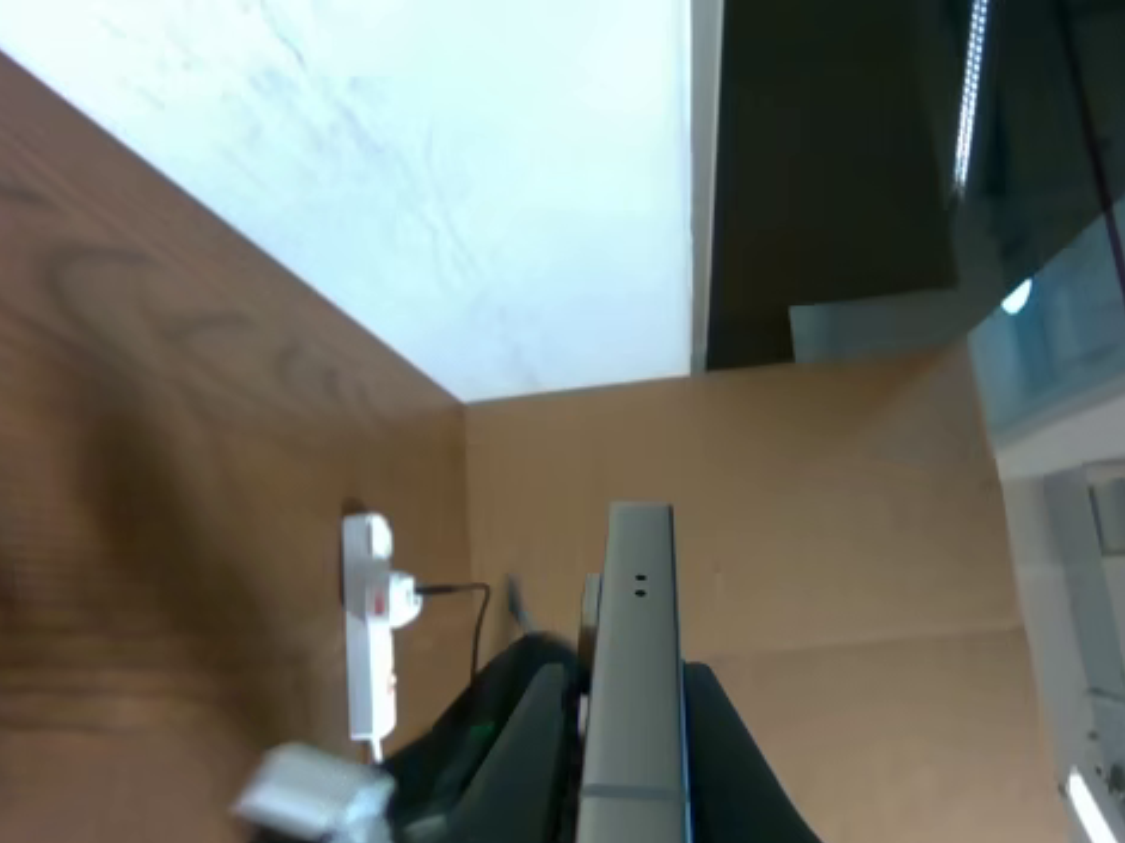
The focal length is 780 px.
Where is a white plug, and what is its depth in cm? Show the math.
Position in the image: (380, 598)
Edge pixels: (377, 513), (387, 735)
Span in pixels = sqrt((387 - 377)^2 + (735 - 513)^2) = 222 px
True span ≈ 20.8 cm
Depth = focal length * true span / span in pixels = 780 * 20.8 / 222 = 73.1 cm
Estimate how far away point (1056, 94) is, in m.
0.602
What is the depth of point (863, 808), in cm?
101.8
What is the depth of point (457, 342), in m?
0.937
